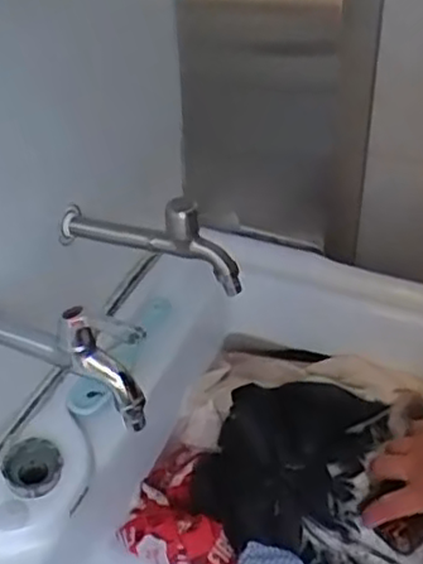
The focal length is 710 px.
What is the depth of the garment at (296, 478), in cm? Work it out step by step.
Edge pixels: (323, 383), (235, 551)
True span ≈ 20.1 cm
Span in pixels = √((323 - 235)² + (551 - 383)²) = 190 px
Depth = focal length · true span / span in pixels = 710 · 20.1 / 190 = 75.1 cm
